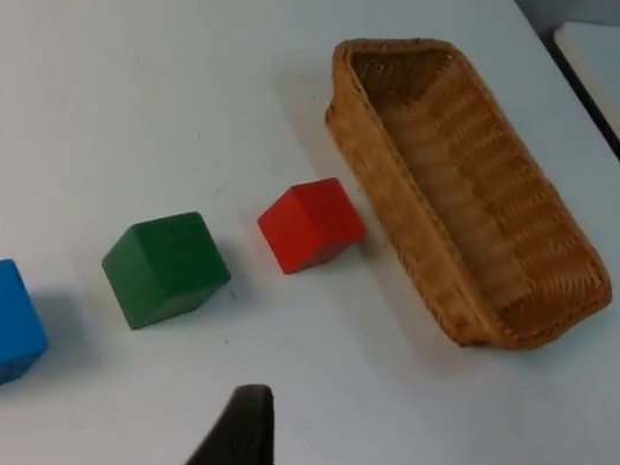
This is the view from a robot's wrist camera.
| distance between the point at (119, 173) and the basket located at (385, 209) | 8.9 inches |
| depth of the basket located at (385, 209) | 23.9 inches |
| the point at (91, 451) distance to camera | 15.3 inches |
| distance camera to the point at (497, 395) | 23.1 inches |
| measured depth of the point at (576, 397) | 25.2 inches |
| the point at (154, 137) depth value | 21.0 inches |
